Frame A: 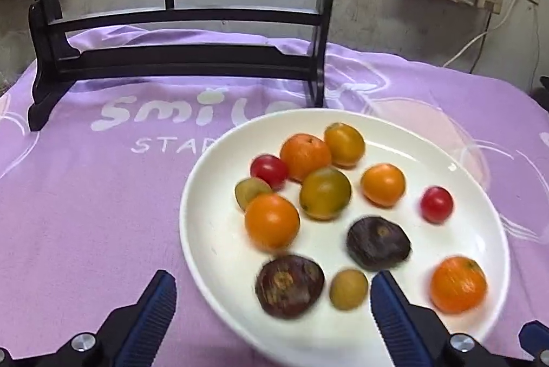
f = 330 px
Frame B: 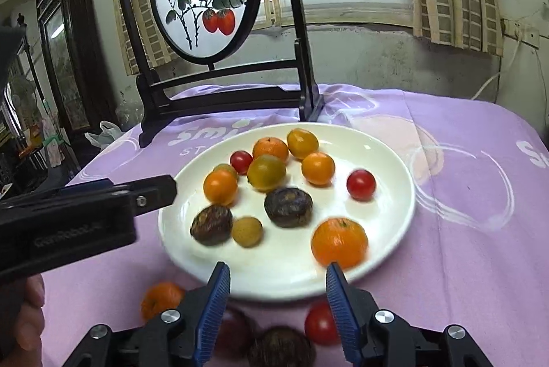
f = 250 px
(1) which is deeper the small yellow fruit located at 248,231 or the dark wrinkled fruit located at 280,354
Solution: That's the small yellow fruit.
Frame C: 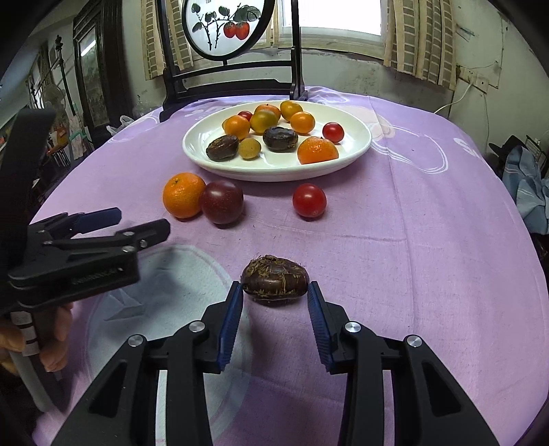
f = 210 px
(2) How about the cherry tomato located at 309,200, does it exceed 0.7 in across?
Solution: yep
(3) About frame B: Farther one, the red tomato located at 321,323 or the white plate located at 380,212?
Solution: The farther one is the white plate.
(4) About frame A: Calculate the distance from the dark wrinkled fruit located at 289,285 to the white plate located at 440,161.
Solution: Roughly 7.9 in.
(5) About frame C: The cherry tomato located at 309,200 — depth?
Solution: About 6.9 in.
